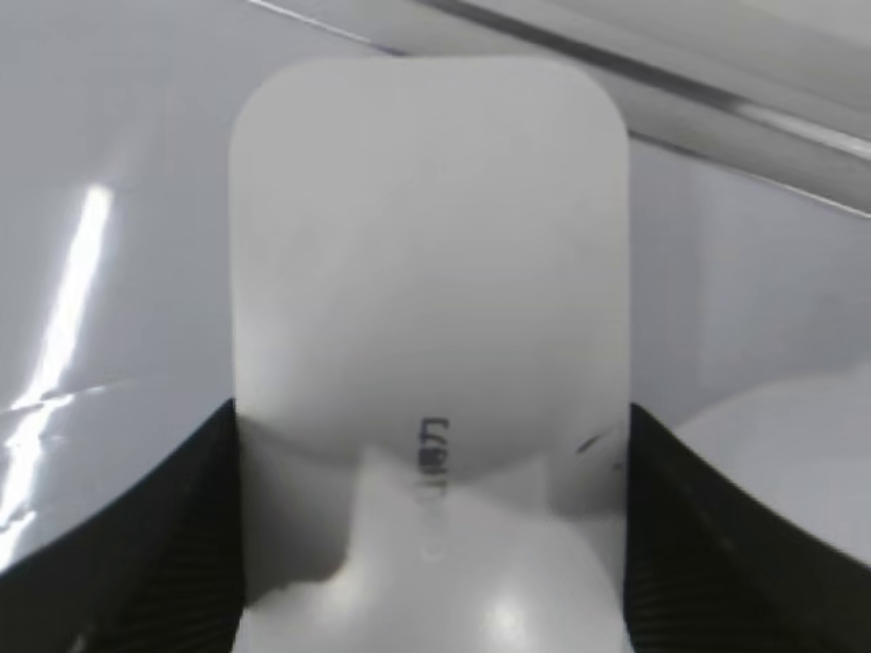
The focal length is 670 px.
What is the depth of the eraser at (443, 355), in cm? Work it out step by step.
True size ≈ 6.0 cm
Opposite edges: (234, 355), (629, 355)
Size in pixels = 629 - 234 = 395 px
Distance from the camera = focal length × true size / size in pixels = 670 × 6.0 / 395 = 10.2 cm
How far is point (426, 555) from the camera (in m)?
0.11
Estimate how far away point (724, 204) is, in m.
0.12
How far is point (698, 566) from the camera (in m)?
0.07
